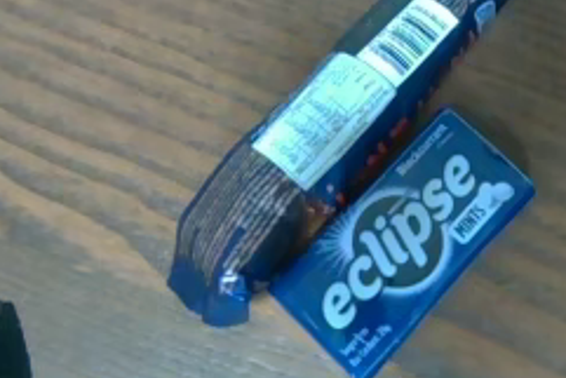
**Question:** Does the blue pack seen at (393, 252) fit in 0.02 meters of space side to side?
**Answer:** No

**Question:** Tell me how far into the scene the blue pack seen at (393, 252) sits, measured from the camera.
**Answer:** Close to 0.218 meters.

**Question:** I'm curious how long the blue pack seen at (393, 252) is.
**Answer:** Probably 0.075 meters.

